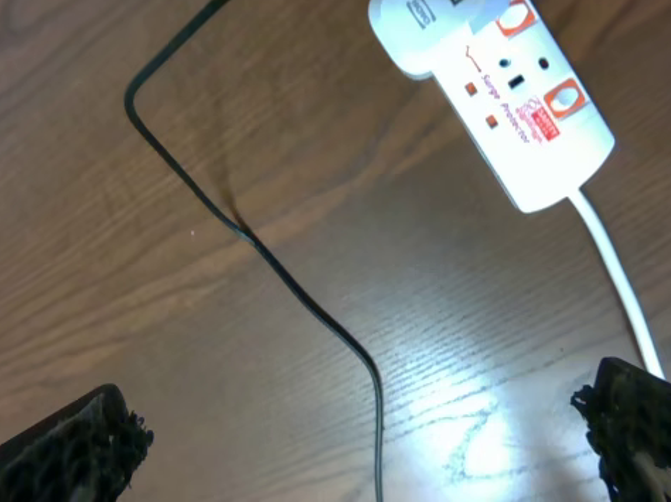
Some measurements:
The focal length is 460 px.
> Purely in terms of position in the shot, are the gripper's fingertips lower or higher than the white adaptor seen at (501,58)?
Lower.
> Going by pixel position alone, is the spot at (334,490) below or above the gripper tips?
Below.
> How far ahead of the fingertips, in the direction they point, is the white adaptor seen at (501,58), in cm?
~20.6 cm.
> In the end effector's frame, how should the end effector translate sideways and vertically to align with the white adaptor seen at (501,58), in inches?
Right by 3.4 in, up by 2.4 in.
